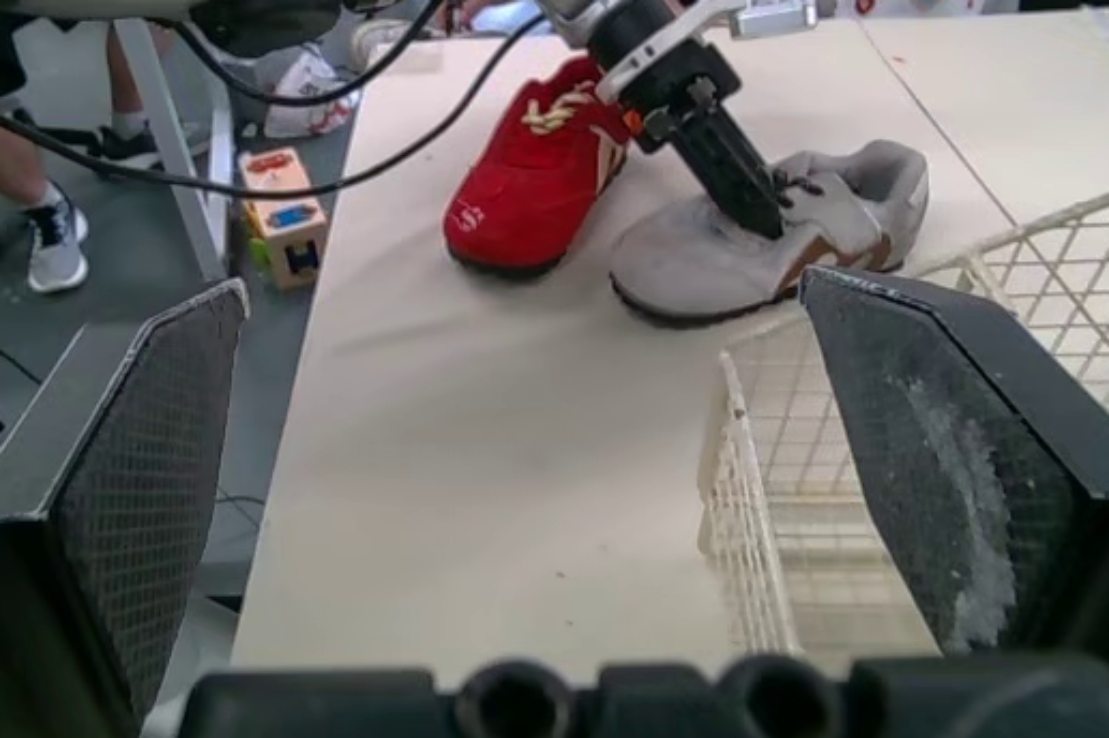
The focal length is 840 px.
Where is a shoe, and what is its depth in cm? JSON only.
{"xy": [687, 269], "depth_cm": 41.3}
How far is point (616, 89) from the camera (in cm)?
42.5
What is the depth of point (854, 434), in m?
0.093
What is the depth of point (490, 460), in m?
0.367
